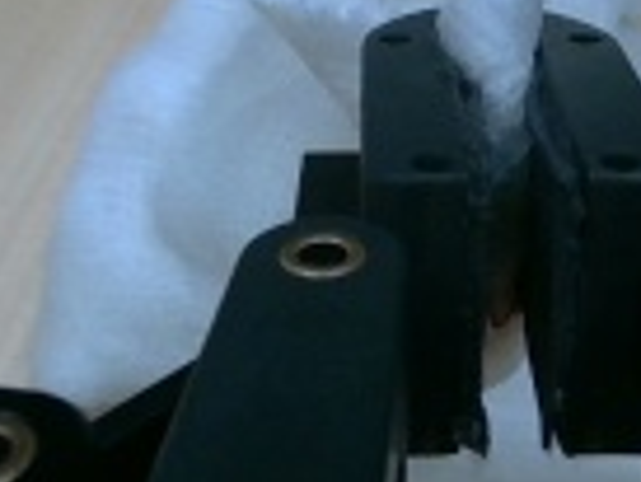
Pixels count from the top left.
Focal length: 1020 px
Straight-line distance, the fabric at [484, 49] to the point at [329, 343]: 40 mm.
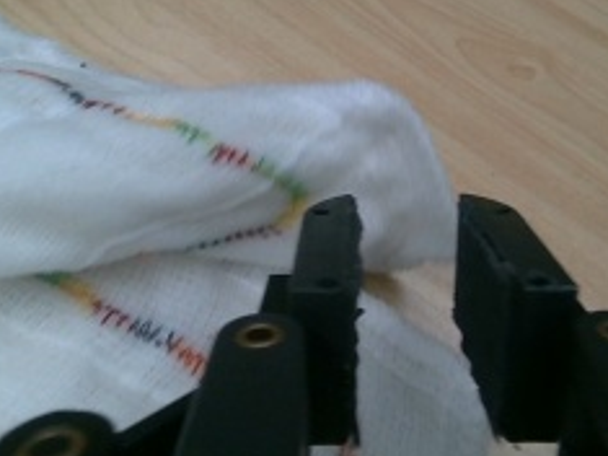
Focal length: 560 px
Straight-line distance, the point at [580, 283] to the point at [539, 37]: 91 mm.
